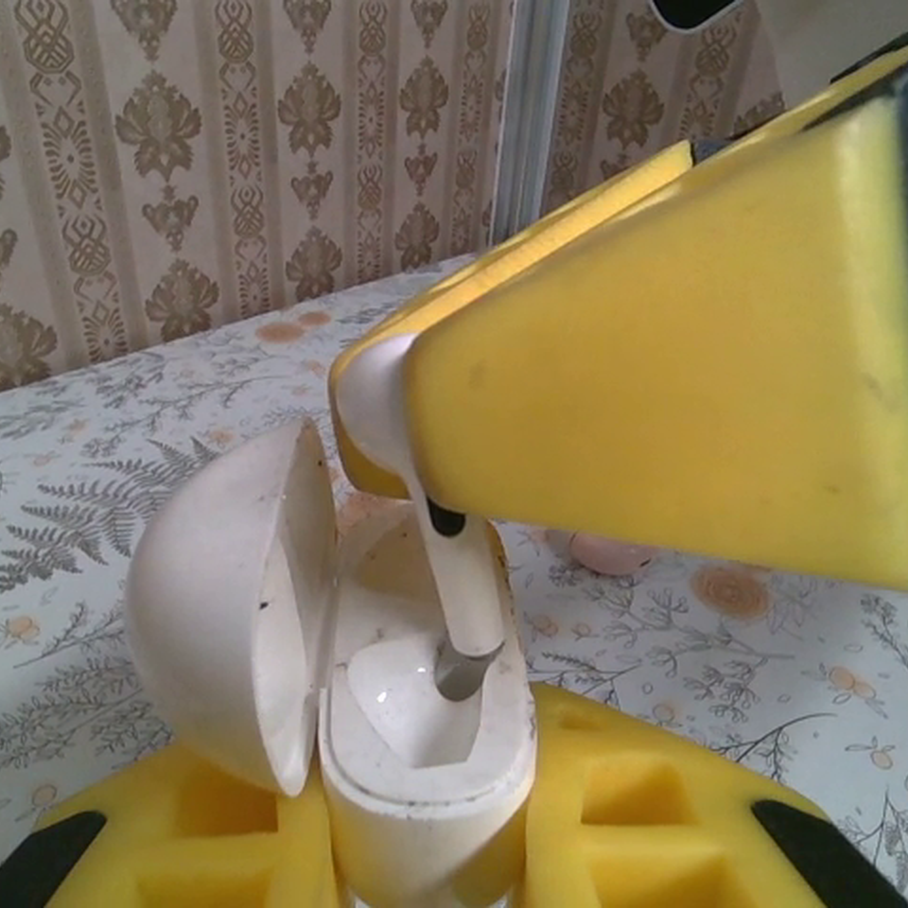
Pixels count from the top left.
**Question:** How should the charging case seen at (x=282, y=634) be displaced, using the camera's left/right, up/down and forward/back directions, so that it sits where the lid seen at (x=231, y=572) is? (in inches) Use signs: + is right and down and forward.
**Answer:** (-0.2, -0.2, 0.0)

**Question:** Can you confirm whether the lid seen at (x=231, y=572) is narrower than 1.8 inches? Answer yes or no.
**Answer:** yes

